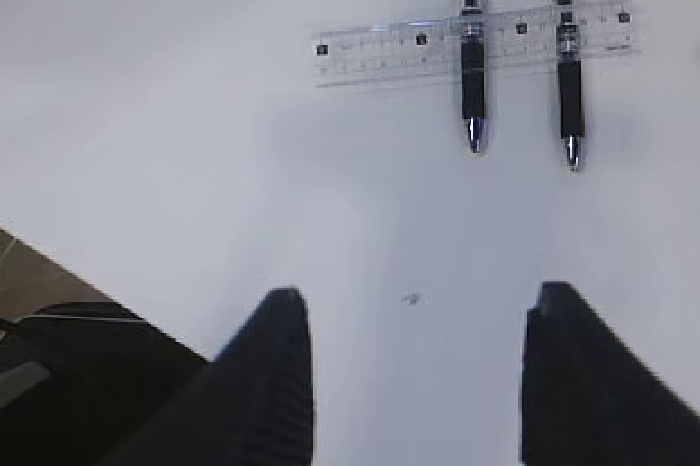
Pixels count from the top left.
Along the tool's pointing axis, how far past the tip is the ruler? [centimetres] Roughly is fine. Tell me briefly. About 32 cm, forward only.
